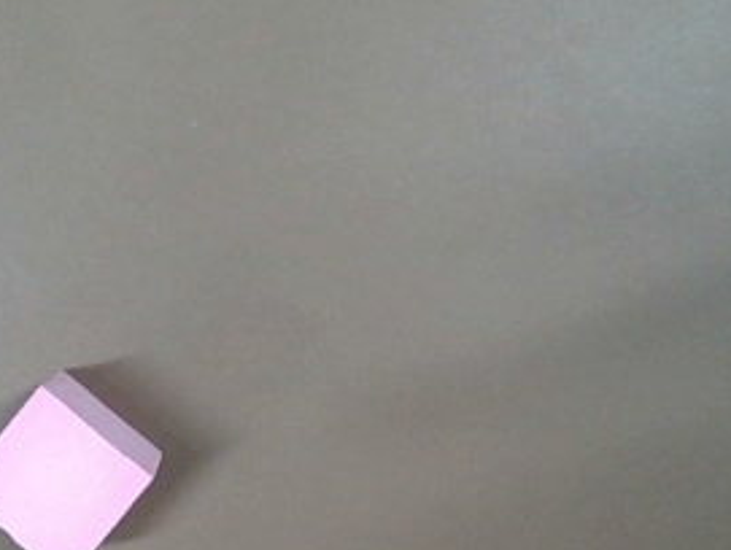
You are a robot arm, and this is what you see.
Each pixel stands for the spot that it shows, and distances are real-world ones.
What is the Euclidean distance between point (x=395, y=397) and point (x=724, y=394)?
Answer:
0.159 metres.
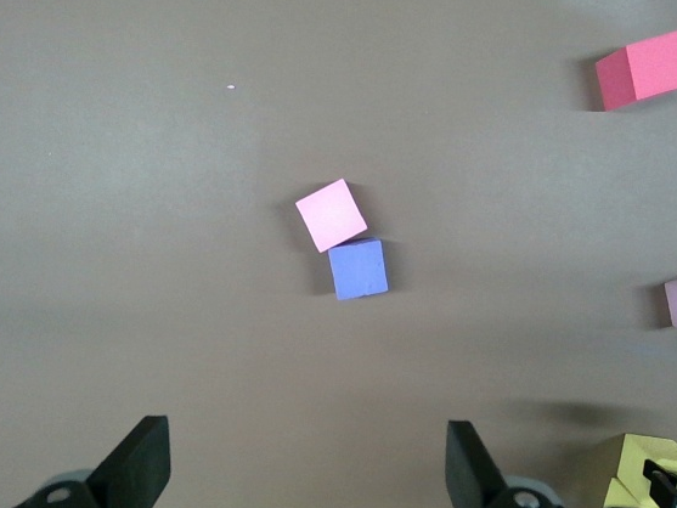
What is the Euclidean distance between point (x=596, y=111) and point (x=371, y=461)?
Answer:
0.525 metres.
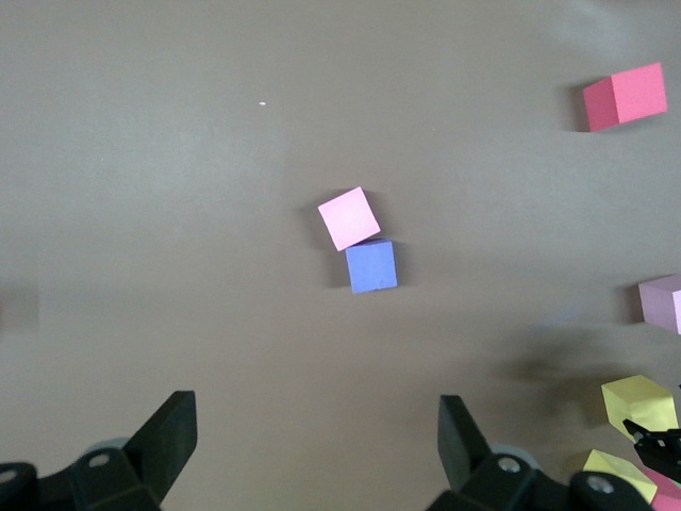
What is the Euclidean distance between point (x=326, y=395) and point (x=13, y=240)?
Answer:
0.500 metres.
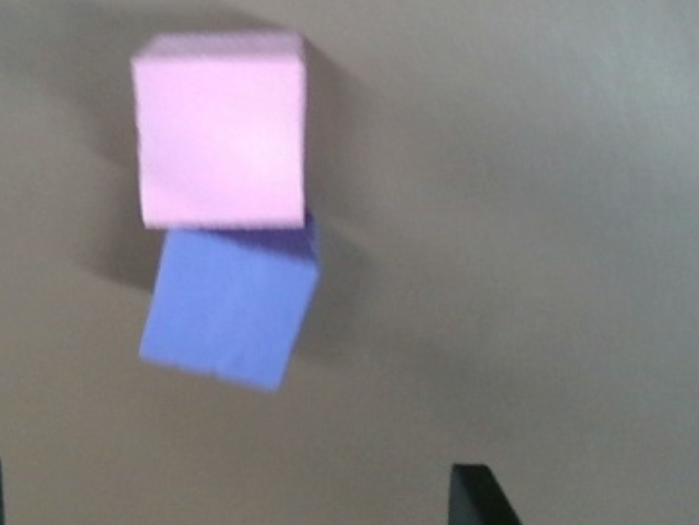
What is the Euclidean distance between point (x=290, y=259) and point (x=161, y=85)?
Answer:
0.081 metres.
